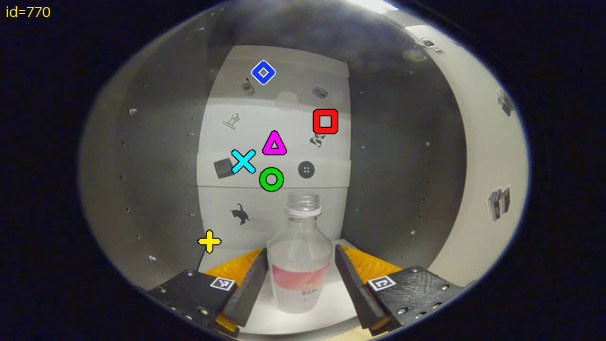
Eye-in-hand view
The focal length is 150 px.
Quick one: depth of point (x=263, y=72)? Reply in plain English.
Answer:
About 11.2 inches.
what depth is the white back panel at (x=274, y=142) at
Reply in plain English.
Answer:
Estimated at 12.2 inches.
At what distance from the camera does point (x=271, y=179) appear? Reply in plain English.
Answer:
12.4 inches, roughly.
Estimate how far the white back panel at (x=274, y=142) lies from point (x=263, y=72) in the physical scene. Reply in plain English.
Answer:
Best guess: 8.2 inches.
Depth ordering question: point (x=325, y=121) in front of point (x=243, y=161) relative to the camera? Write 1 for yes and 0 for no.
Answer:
0
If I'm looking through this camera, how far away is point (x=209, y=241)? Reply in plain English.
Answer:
10.9 inches from the camera.
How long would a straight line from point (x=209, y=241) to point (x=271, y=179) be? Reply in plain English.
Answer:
Approximately 9.3 inches.
